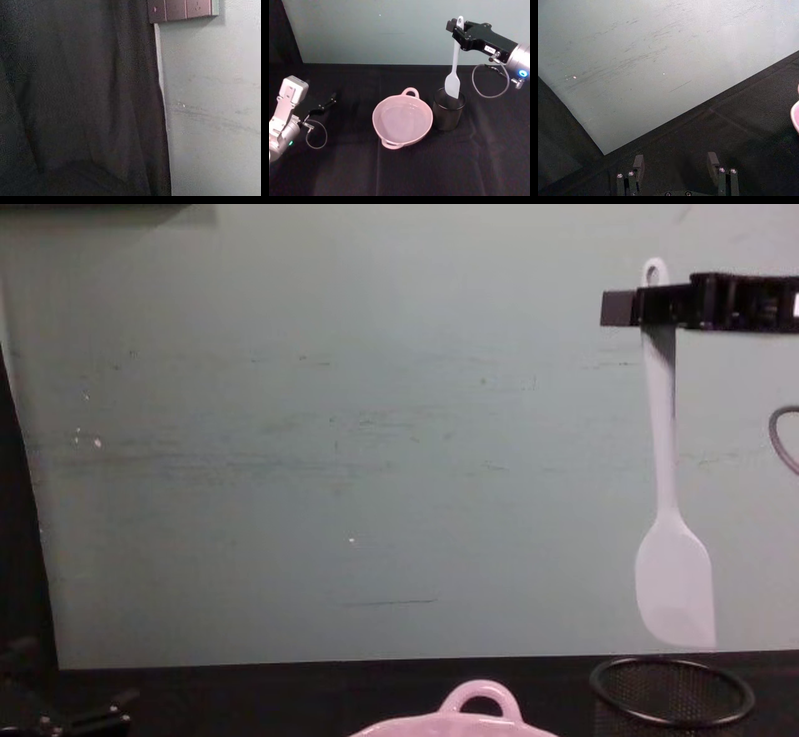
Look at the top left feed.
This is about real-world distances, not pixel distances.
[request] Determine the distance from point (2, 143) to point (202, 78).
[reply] They're about 26.7 in apart.
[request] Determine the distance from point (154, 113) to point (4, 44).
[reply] They're about 21.1 in apart.
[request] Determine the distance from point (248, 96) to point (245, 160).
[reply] They're about 8.3 in apart.
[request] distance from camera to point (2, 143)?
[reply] The camera is 33.3 in from point (2, 143).
